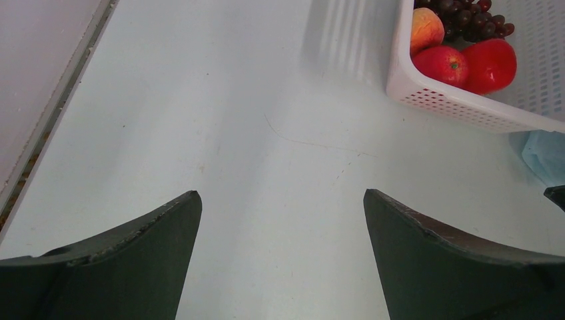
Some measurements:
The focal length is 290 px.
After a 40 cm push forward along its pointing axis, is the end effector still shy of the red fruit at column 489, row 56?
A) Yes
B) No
B
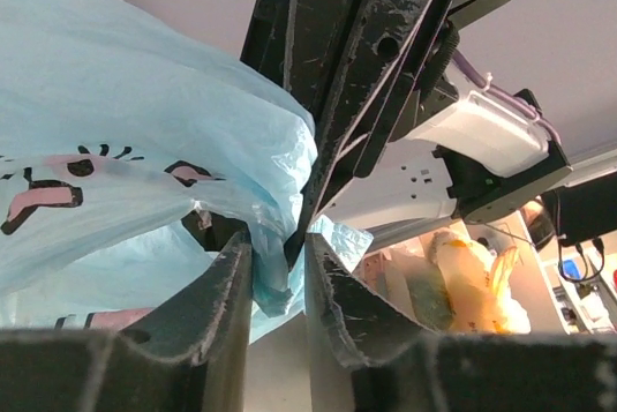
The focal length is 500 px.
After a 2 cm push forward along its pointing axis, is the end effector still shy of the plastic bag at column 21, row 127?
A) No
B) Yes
B
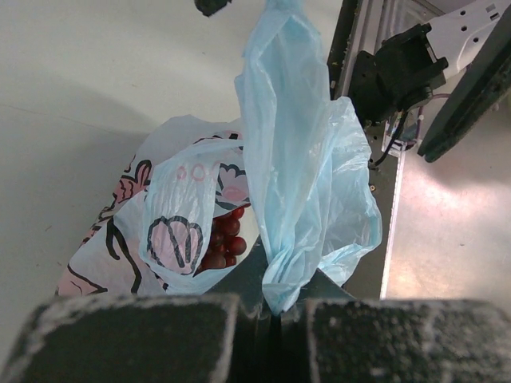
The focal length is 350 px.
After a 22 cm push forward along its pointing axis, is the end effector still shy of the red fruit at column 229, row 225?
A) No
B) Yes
A
